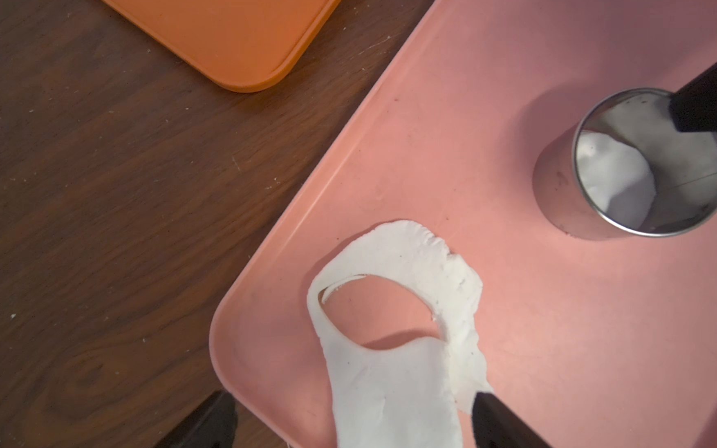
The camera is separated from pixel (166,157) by 174 millimeters.
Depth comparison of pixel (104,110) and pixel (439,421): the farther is pixel (104,110).
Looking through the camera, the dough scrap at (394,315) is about 165 millimeters away.
